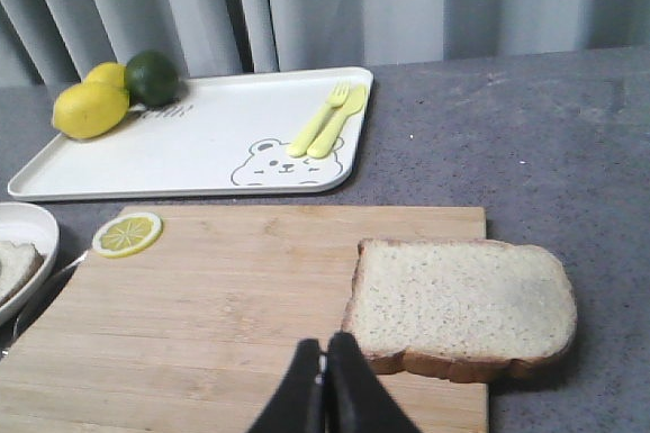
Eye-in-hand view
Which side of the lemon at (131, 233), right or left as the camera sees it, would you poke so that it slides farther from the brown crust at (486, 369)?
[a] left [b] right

[b] right

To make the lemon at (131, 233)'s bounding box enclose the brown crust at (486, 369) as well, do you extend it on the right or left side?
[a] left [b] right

[b] right

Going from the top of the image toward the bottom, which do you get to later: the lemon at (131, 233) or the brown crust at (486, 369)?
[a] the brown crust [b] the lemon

[a] the brown crust

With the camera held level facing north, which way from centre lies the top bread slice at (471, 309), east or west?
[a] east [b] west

[a] east

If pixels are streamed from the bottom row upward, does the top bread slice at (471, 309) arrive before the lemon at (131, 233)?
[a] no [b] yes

[b] yes

